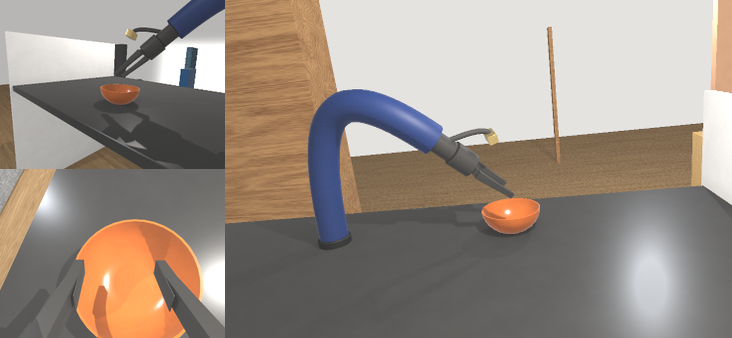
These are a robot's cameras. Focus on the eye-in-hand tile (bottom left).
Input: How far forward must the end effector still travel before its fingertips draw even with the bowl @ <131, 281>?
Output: 6.8 centimeters or so.
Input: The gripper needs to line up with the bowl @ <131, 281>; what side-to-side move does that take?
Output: My estimate is 2.4 centimeters to the right.
